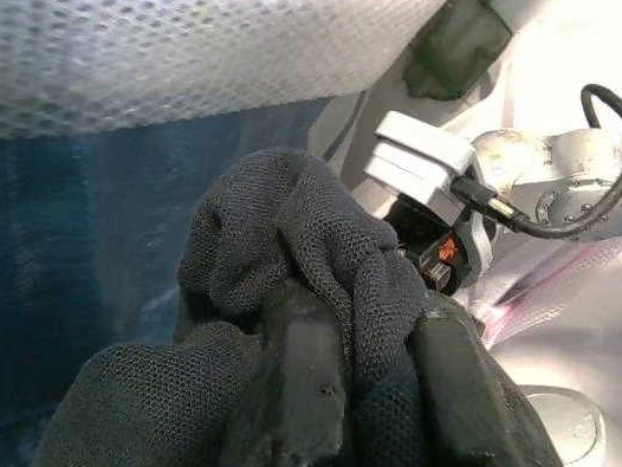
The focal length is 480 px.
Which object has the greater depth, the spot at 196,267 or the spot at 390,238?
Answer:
the spot at 196,267
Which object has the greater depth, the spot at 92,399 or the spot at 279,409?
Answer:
the spot at 92,399
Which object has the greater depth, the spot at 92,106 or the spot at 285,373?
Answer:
the spot at 92,106
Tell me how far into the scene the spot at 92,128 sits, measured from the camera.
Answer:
roughly 227mm
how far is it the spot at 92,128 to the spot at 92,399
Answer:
roughly 176mm
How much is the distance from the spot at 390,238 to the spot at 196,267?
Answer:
roughly 48mm
